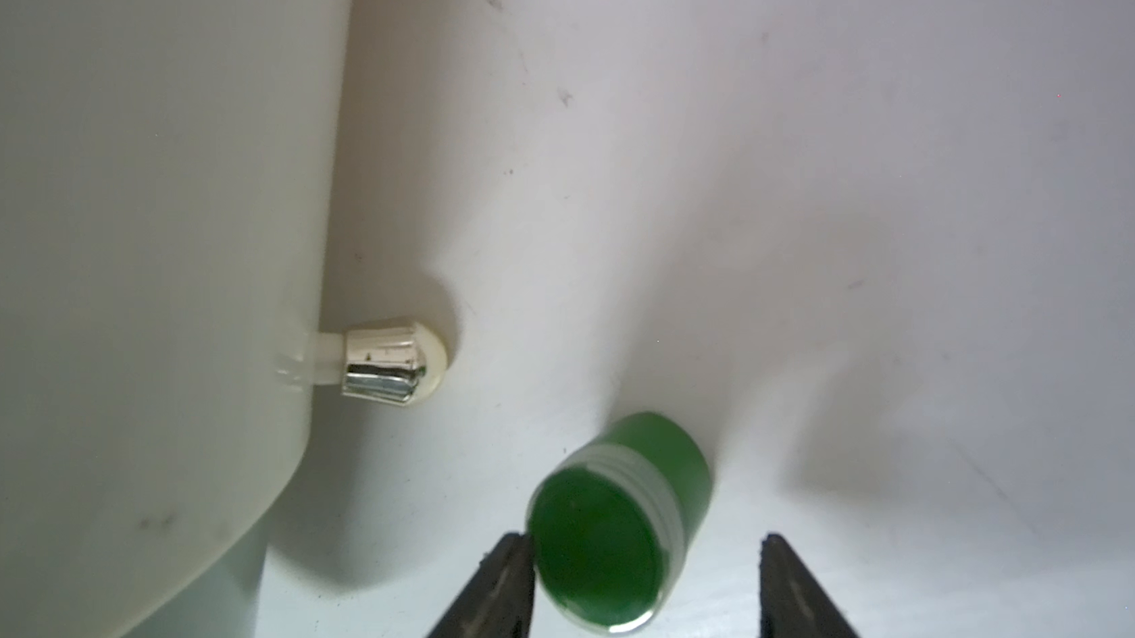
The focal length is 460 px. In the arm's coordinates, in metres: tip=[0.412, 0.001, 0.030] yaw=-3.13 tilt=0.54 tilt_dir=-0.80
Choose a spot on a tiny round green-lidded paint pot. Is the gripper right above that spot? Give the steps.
Tiny round green-lidded paint pot: pixel (615, 509)
Going straight down, the gripper lands at: (639, 558)
Error right in the image ≈ -0.002 m
Error up in the image ≈ 0.013 m
Image right, in the arm's axes = (cos(yaw), sin(yaw)) = (cos(-3.13), sin(-3.13)) = (-1.000, -0.012)
Image up, in the arm's axes = (-sin(yaw), cos(yaw)) = (0.012, -1.000)
Move = error right × image right + error up × image up = -0.002 × (-1.000, -0.012) + 0.013 × (0.012, -1.000) = (0.002, -0.013) m
Target = tip + move = (0.412, 0.001) + (0.002, -0.013) = (0.414, -0.012) m
Distance to move = √(0.002² + (-0.013)²) = 0.013 m
Lined up (within 0.02 m)? 0.013 < 0.02, so yes
